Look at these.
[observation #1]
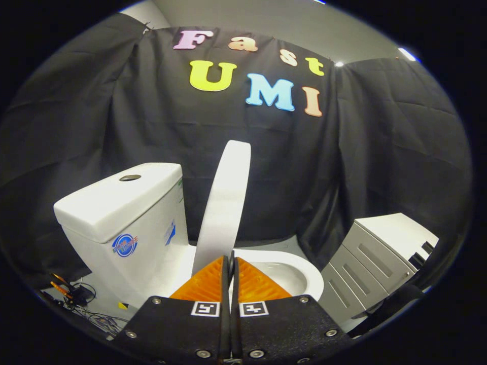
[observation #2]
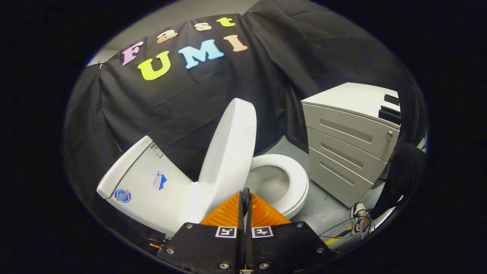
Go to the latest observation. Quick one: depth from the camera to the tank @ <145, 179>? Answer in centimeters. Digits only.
24.1
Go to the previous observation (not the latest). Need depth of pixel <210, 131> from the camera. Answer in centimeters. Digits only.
94.0
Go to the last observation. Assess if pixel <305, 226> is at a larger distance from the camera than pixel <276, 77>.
Nope.
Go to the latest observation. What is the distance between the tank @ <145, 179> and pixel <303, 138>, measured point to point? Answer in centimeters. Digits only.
118.5
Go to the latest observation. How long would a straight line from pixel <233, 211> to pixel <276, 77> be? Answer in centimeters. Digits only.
119.3
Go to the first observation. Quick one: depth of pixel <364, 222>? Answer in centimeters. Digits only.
45.1
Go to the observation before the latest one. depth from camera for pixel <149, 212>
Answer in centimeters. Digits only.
24.0
